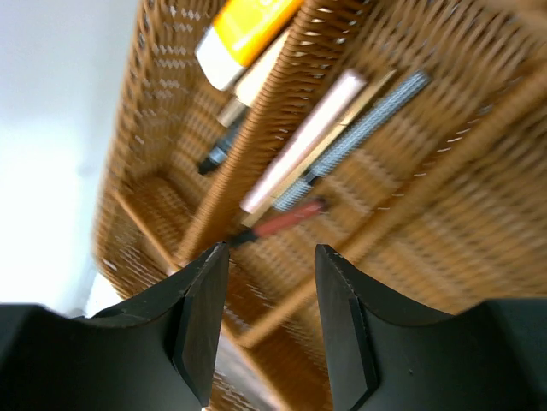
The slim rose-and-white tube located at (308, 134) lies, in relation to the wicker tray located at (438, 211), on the left side of it in the image.
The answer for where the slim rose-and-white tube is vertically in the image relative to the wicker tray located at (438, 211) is up.
